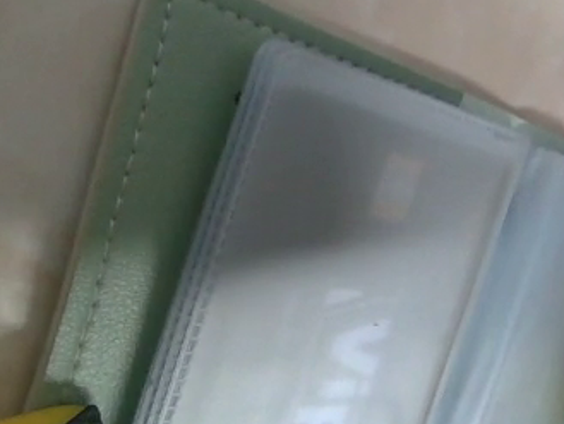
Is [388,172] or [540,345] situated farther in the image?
[540,345]

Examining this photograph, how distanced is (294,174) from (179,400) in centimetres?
3.7

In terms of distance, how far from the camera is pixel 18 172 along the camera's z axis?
0.088m

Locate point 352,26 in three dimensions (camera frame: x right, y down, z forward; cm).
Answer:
(1.1, -3.0, 10.7)

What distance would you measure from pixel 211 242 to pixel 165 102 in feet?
0.067

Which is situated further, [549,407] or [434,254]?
[549,407]

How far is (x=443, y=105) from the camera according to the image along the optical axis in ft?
0.372

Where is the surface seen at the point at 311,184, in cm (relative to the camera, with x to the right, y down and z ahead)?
(0.5, -0.4, 10.1)

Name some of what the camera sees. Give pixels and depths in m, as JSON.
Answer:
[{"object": "credit card", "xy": [328, 381], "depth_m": 0.111}, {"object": "holder", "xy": [122, 277], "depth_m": 0.097}]

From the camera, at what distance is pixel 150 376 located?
0.328 feet

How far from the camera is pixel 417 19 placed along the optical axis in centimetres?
11.3

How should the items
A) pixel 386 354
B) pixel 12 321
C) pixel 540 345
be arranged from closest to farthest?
1. pixel 12 321
2. pixel 386 354
3. pixel 540 345

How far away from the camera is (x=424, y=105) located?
0.110 metres

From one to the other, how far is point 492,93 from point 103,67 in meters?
0.075

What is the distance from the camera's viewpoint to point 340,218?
105 mm

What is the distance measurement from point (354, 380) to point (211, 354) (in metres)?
0.027

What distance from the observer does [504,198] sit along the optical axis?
0.409ft

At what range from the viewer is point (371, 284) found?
11.1 centimetres
